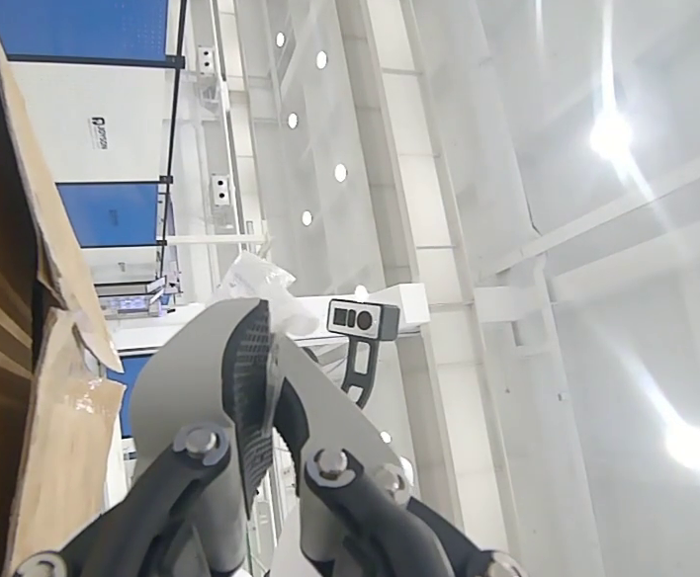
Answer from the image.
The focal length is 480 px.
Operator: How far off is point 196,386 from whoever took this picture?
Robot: 0.1m
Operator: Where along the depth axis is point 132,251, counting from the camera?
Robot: 5.2m
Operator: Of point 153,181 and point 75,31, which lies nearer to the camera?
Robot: point 75,31
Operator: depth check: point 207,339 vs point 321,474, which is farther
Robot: point 207,339
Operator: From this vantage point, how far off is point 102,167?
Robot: 3.8m
